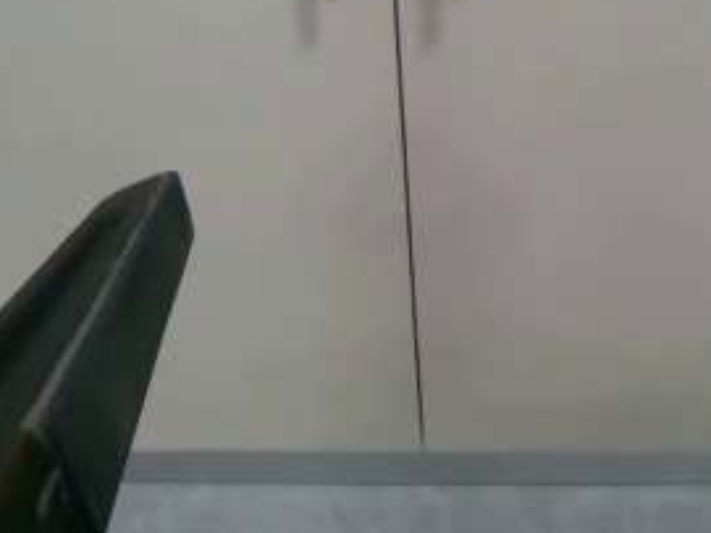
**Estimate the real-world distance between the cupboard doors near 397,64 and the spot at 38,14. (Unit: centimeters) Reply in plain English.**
The cupboard doors near 397,64 and the spot at 38,14 are 23.8 cm apart.

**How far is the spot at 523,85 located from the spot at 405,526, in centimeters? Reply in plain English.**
Taking depth into account, the spot at 523,85 and the spot at 405,526 are 48.0 cm apart.

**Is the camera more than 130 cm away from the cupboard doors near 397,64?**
No

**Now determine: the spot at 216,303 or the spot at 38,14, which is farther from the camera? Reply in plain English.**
Looking at the spot at 216,303 and the spot at 38,14, the one further back is the spot at 216,303.

